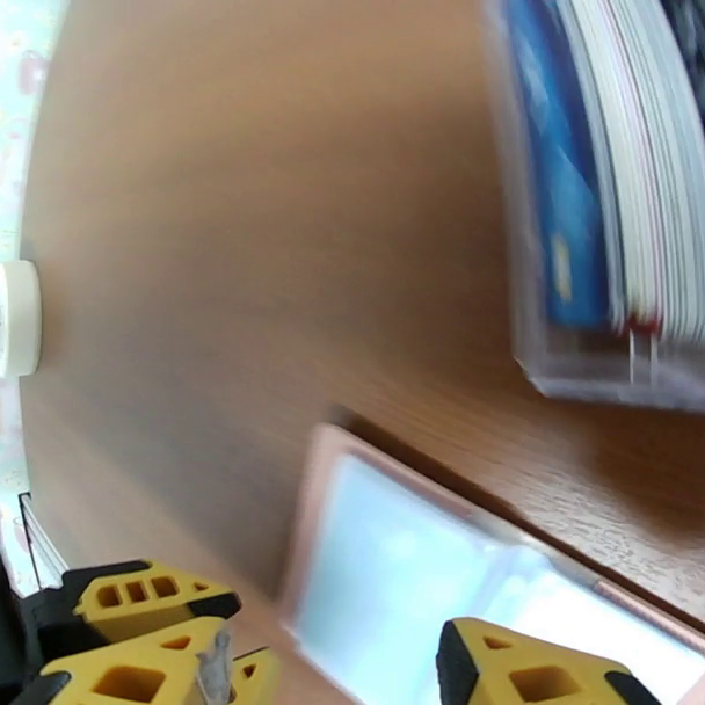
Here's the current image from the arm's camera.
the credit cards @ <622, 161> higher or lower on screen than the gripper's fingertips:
higher
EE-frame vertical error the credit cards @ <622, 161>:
up 87mm
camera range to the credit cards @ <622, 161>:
56mm
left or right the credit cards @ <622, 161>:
right
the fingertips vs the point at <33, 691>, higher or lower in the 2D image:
higher
